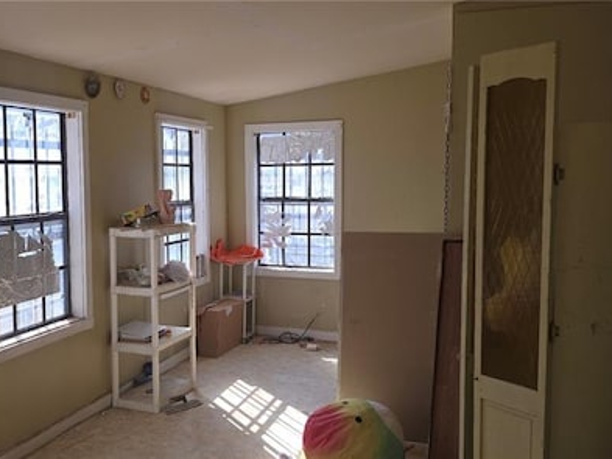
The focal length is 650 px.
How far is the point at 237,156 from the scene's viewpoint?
635 centimetres

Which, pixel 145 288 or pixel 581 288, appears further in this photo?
pixel 145 288

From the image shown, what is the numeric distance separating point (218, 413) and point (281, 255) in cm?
239

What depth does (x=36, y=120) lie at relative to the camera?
371cm

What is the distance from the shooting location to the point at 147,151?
15.8 feet

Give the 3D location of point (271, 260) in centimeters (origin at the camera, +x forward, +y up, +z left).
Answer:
(650, -31, 35)

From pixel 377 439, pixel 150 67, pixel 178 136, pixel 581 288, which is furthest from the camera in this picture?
pixel 178 136

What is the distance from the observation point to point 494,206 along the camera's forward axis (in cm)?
234

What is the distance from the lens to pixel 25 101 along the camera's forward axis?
3472mm

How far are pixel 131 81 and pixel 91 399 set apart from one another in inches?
87.1

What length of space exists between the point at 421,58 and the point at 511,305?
343 centimetres

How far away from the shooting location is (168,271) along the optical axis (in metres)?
4.60

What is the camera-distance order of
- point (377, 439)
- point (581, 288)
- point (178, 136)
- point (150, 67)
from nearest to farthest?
1. point (581, 288)
2. point (377, 439)
3. point (150, 67)
4. point (178, 136)

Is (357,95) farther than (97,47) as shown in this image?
Yes

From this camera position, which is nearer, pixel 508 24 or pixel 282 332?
pixel 508 24

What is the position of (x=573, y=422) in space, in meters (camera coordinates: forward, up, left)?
(2.27, -0.64, -0.88)

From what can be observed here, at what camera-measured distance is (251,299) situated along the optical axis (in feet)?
20.8

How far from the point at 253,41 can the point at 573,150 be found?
2.26m

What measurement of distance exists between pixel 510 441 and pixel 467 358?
0.30 m

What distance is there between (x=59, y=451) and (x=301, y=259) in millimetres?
3260

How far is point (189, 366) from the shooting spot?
5309 mm

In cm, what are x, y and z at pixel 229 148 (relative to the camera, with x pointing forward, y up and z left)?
(636, 80, 75)

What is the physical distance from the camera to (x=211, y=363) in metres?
5.42
